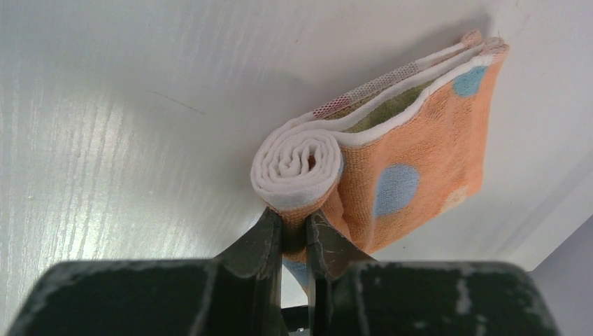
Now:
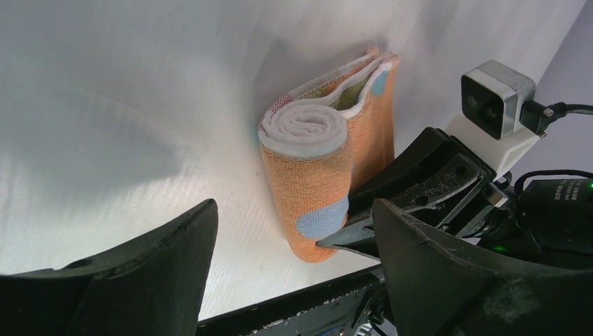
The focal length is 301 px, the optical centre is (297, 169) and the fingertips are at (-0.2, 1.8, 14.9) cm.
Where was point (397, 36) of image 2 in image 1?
[506, 12]
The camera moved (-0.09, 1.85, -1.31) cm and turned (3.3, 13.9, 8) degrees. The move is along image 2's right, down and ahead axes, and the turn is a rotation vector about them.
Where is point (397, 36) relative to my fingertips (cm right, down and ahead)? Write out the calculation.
In image 1: (506, 12)
Lens distortion: small
With the camera's turn undone = (506, 12) rotated by (-3.3, -13.9, -8) degrees = (390, 31)
Shift in x = 390 - 397 = -7 px, too small to triangulate
Estimated depth ≈ 23.0 cm
Right of the camera = (x - centre x) · depth / focal length = (397 - 297) · 23.0 / 301 = 7.6 cm
Down from the camera = (y - centre y) · depth / focal length = (36 - 169) · 23.0 / 301 = -10.2 cm
From the fingertips = (right, down, depth) - fingertips = (7.6, -10.2, 23.0) - (-0.2, 1.8, 14.9) = (7.8, -12.0, 8.1) cm
Between the fingers? no
